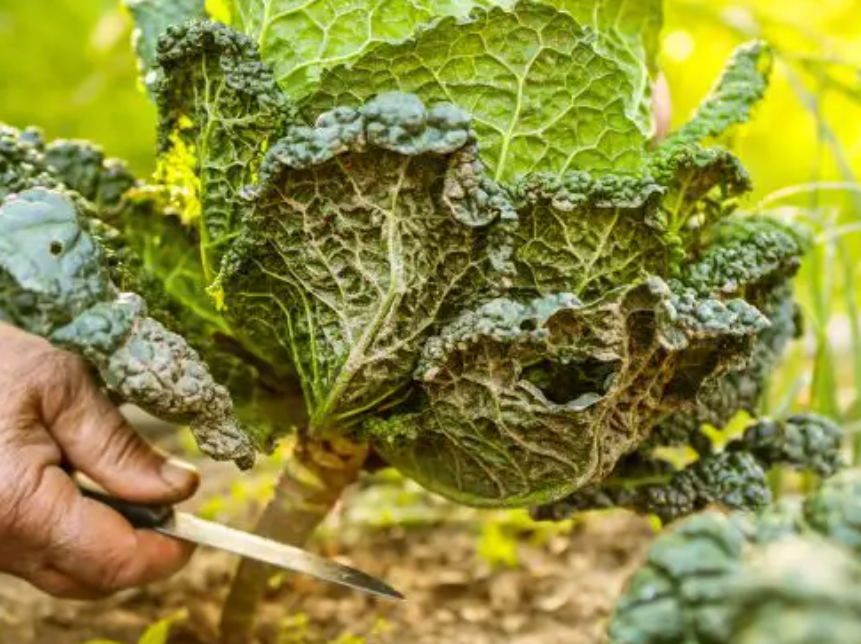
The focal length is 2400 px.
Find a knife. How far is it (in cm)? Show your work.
Position in the image: (244, 545)
Endpoints: (84, 492), (403, 598)
Size in the image = √((403 − 84)² + (598 − 492)²) = 336 px
Physical size ≈ 10.4 cm
Depth = focal length × physical size / size in the image = 2400 × 10.4 / 336 = 74.3 cm
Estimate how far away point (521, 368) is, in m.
0.707
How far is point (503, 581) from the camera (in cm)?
92.9
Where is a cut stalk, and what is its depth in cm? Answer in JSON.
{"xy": [284, 526], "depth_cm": 79.6}
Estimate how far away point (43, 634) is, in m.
0.898
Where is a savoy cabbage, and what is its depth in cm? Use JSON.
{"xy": [400, 231], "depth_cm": 69.9}
